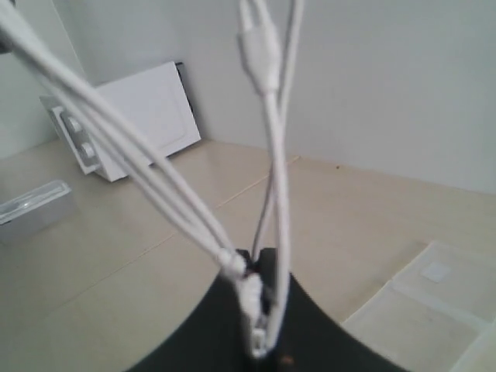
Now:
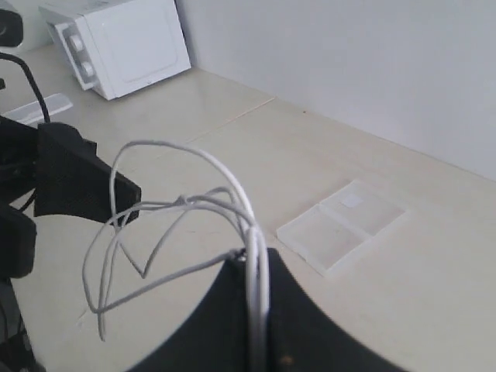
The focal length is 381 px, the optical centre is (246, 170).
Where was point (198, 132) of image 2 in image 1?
[214, 205]
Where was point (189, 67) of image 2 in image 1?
[199, 138]
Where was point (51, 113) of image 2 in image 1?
[46, 202]
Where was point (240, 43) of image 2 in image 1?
[253, 103]
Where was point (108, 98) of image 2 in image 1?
[112, 179]
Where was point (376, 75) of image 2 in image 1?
[428, 109]
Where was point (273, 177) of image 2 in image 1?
[317, 249]
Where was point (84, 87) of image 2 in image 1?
[86, 171]
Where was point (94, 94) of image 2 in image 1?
[96, 178]
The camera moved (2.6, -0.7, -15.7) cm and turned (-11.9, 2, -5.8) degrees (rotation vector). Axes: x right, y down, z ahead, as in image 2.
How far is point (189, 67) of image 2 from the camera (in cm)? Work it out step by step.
Match in image 1: (199, 138)
Lens distortion: small
Without the rotation = (199, 138) rotated by (11.9, -2, 5.8) degrees = (191, 50)
Disparity in y = 50 − 67 = -17 px
Pixels from centre = 50 − 170 = -120 px
Depth = (focal length × move down − pixels from centre × move ahead) / disparity = (381 × (-0.7) − (-120) × (-15.7)) / (-17) = (-266.7 − 1884) / (-17) = -2150.7 / (-17) = 126.5 cm
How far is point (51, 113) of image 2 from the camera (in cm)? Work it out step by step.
Match in image 1: (46, 202)
Lens distortion: small
Without the rotation = (46, 202) rotated by (11.9, -2, 5.8) degrees = (28, 101)
Disparity in x = 28 − 51 = -23 px
Pixels from centre = 28 − 246 = -218 px
Depth = (focal length × move right − pixels from centre × move ahead) / disparity = (381 × 2.6 − (-218) × (-15.7)) / (-23) = (990.6 − 3422.6) / (-23) = -2432 / (-23) = 105.7 cm
